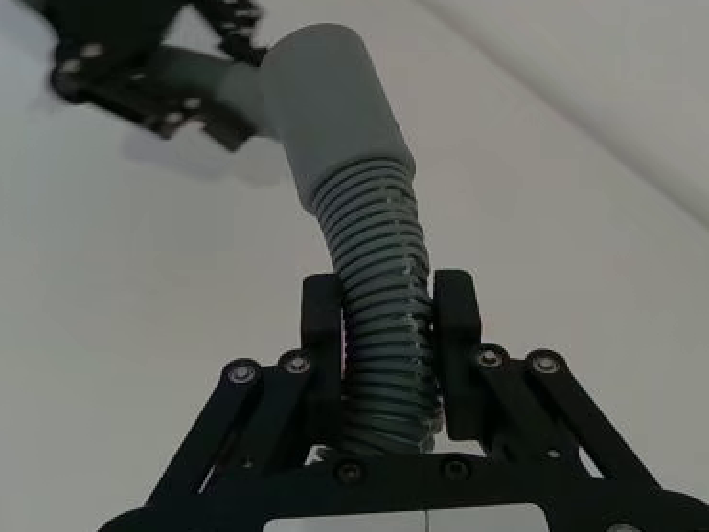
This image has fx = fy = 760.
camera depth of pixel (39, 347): 32.0 cm
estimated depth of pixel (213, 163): 39.3 cm
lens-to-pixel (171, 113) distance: 28.6 cm
